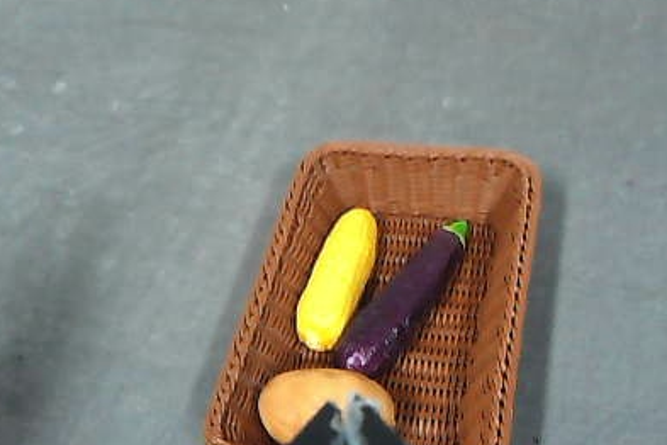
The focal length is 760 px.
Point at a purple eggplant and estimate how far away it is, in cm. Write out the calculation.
Pixel: (401, 301)
Endpoints: (384, 289), (423, 318)
Size in the image = √((423 - 384)² + (318 - 289)²) = 49 px
Physical size ≈ 3.5 cm
Distance = focal length × physical size / size in the image = 760 × 3.5 / 49 = 54.3 cm
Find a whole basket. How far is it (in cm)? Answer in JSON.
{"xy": [501, 291], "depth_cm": 53.3}
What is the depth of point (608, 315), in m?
0.57
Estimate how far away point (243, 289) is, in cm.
62.7
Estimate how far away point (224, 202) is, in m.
0.69
